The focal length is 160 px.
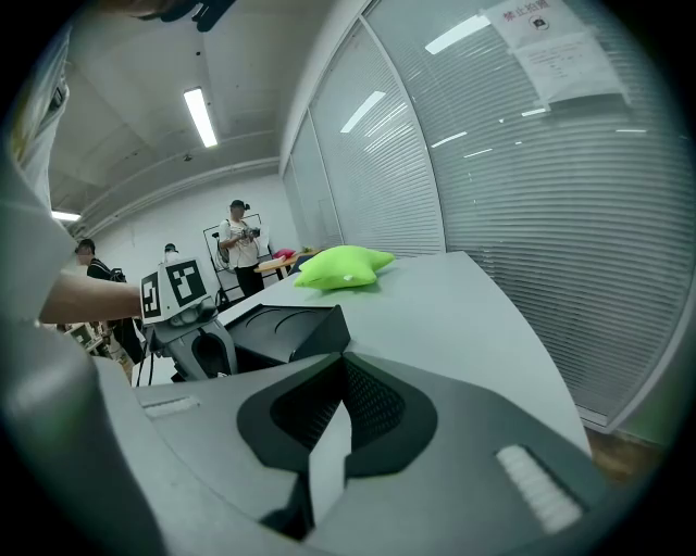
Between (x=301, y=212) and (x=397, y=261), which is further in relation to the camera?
(x=301, y=212)

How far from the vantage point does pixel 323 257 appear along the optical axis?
559 millimetres

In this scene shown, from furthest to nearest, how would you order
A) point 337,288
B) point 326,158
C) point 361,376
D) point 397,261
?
1. point 326,158
2. point 397,261
3. point 337,288
4. point 361,376

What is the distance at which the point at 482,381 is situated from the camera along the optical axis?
0.145 metres

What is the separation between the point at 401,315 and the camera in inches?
13.20

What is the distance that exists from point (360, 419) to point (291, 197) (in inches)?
131.24

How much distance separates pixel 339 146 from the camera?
1.133 m

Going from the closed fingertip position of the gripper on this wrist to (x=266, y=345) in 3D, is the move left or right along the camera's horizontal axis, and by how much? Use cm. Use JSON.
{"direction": "left", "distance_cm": 11.8}

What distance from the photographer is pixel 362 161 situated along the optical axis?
999 mm

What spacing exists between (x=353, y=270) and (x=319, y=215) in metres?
1.694

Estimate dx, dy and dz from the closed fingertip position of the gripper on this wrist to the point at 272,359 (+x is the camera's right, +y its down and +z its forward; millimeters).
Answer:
(-94, 60, 88)

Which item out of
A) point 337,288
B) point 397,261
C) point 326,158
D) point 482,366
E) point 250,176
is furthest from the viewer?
point 250,176

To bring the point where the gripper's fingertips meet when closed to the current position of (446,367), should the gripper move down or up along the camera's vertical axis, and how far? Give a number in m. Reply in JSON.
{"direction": "down", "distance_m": 0.072}

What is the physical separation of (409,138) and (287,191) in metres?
2.950

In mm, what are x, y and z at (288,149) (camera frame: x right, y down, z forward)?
(-913, -1945, 2091)

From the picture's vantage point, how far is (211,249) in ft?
9.008

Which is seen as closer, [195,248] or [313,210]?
[313,210]

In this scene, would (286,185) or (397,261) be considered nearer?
(397,261)

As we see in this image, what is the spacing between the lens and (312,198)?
1.989 m

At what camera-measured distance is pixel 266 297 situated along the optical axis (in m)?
0.707

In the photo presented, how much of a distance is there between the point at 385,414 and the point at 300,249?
12.092ft

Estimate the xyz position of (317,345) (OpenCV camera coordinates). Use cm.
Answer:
(-4.4, 10.1, 22.1)

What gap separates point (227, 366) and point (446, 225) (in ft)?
2.950

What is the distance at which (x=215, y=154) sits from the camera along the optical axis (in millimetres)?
2244

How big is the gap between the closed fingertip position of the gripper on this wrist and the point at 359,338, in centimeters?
20.8

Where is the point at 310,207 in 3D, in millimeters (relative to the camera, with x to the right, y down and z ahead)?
(-520, -935, 2158)

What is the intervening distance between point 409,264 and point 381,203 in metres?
0.548
